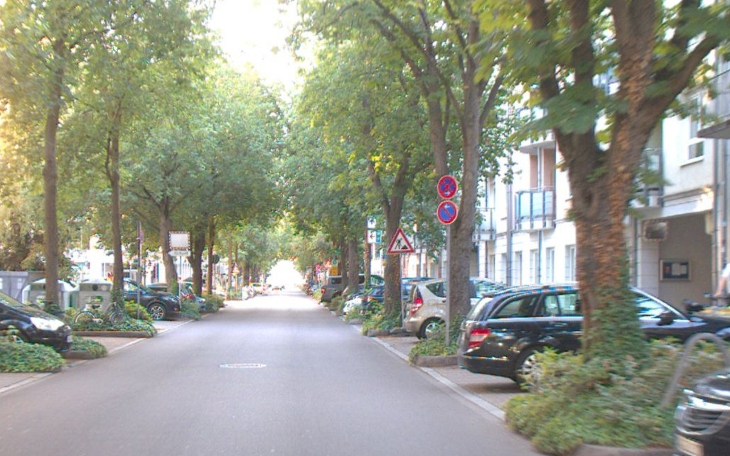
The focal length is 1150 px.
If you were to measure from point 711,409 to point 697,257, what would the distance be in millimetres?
23280

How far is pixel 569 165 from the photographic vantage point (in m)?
11.6

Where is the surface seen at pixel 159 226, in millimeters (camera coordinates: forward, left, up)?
(54785, 9880, 65)

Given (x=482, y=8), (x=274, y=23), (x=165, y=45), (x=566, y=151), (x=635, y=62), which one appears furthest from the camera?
(x=165, y=45)

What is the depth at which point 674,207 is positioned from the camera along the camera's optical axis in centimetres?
2756

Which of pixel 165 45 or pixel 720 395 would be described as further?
pixel 165 45

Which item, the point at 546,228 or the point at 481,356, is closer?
the point at 481,356

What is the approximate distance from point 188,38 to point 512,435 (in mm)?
13136

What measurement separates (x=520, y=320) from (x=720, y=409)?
849cm

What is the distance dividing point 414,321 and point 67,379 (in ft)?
39.9

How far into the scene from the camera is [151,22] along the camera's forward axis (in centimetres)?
2234

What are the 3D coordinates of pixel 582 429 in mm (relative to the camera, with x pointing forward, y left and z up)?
(10016, -1889, -1673)

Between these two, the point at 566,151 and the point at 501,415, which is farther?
the point at 501,415

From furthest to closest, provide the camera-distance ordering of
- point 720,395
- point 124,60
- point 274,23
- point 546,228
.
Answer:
point 546,228
point 124,60
point 274,23
point 720,395

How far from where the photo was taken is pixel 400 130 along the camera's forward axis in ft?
108

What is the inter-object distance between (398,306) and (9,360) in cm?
1625

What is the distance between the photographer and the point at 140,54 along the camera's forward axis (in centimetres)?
2686

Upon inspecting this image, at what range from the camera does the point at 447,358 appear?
20.9 metres

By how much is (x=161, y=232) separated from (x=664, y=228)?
26.8 metres

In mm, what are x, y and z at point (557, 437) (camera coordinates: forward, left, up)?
(10369, -1738, -1803)

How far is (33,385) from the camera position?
17.6 metres

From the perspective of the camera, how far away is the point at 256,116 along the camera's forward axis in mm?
52001

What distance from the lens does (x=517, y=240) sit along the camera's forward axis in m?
46.2
